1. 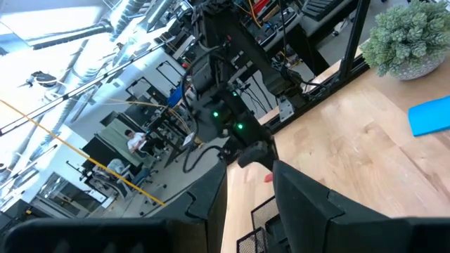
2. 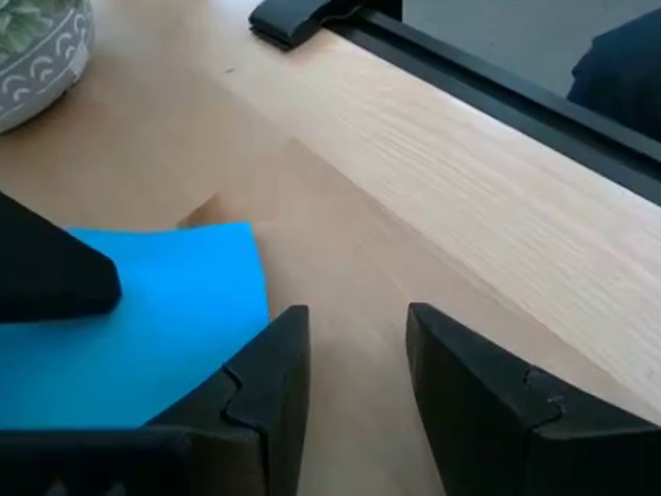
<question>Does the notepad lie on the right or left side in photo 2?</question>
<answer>left</answer>
